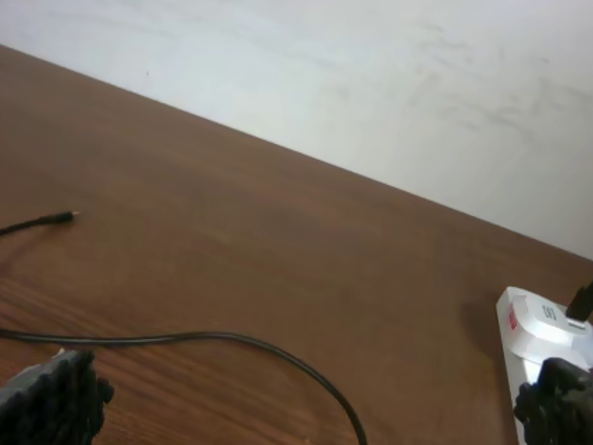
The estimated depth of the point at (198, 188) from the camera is 0.488 m.
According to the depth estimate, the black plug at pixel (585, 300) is 0.346 m from the camera.
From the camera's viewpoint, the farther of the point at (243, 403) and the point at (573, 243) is the point at (573, 243).
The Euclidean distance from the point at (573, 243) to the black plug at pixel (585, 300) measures 0.301 m.
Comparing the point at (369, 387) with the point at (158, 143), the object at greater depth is the point at (158, 143).
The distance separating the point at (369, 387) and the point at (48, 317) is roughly 0.218 m.
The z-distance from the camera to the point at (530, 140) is 0.558 m.
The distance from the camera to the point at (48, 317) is 0.303 m.
